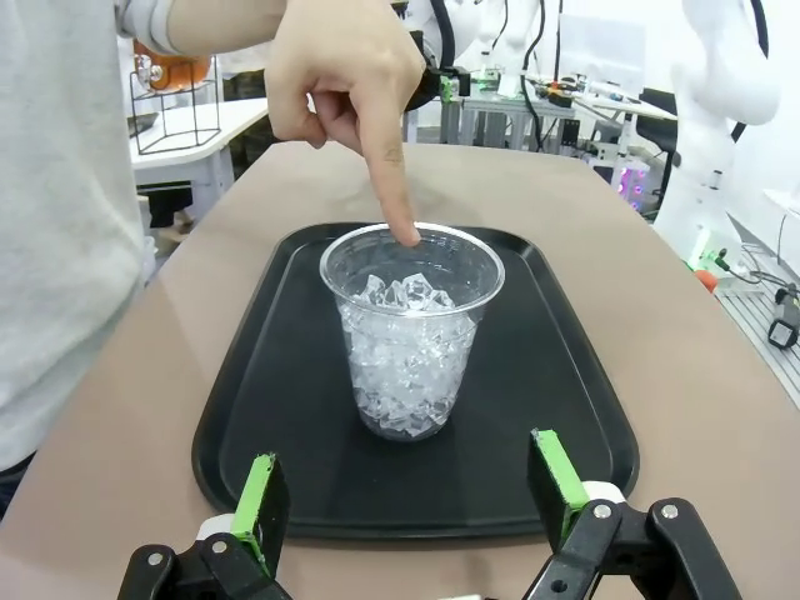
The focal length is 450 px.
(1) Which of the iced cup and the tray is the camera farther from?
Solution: the tray
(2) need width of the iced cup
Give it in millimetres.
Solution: about 74 mm
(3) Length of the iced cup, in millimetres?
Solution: about 114 mm
